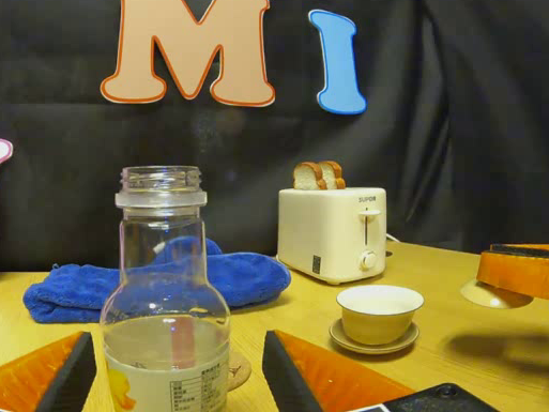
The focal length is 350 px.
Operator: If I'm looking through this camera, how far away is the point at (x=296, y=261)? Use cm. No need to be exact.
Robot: 64 cm
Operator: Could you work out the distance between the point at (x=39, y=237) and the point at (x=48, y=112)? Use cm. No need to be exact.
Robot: 27 cm
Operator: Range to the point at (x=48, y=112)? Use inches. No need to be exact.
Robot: 19 in
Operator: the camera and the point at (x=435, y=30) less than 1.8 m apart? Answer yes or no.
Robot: Yes
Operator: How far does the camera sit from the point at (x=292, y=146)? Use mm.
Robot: 757 mm
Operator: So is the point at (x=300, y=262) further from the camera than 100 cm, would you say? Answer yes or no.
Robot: No
